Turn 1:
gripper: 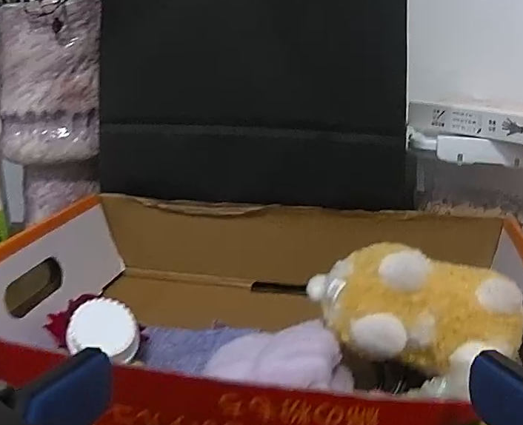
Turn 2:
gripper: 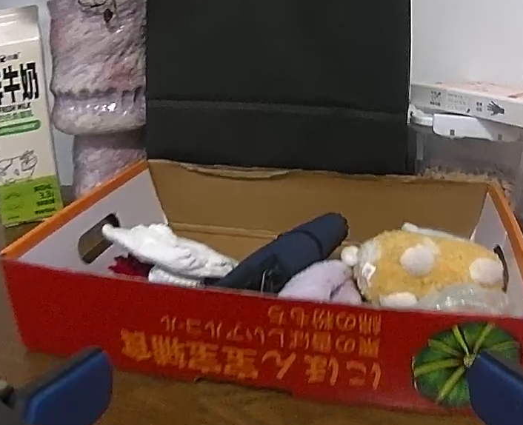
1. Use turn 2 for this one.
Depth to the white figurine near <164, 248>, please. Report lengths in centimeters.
37.4 cm.
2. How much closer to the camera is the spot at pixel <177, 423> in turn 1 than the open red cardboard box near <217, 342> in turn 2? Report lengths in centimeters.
9.6 cm.
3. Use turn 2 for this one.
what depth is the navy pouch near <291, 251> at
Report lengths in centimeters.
35.3 cm.
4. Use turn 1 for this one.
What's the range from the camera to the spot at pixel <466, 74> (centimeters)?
46.6 cm.
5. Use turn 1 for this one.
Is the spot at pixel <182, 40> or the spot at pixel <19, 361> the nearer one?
The spot at pixel <19, 361>.
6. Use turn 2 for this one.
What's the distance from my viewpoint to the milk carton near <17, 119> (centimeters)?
53.5 cm.
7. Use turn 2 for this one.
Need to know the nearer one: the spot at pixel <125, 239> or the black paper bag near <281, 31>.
The spot at pixel <125, 239>.
